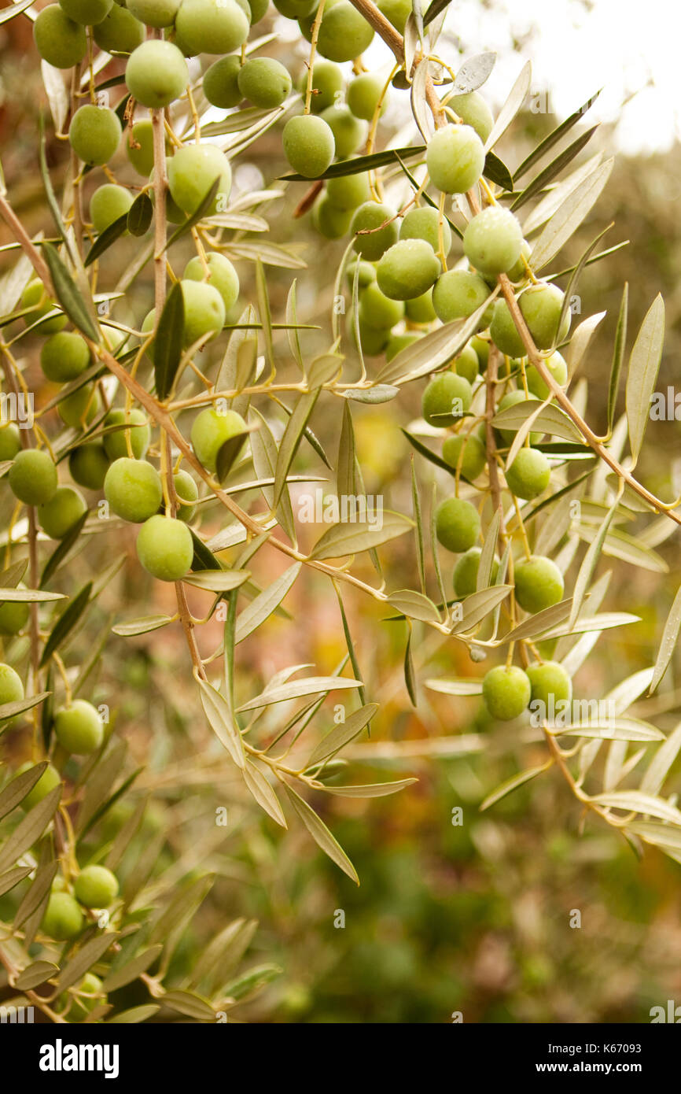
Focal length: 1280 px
Operator: To grasp the unripe olive at pixel x=493, y=241, what opening width is needed in millimetres?
Robot: 17
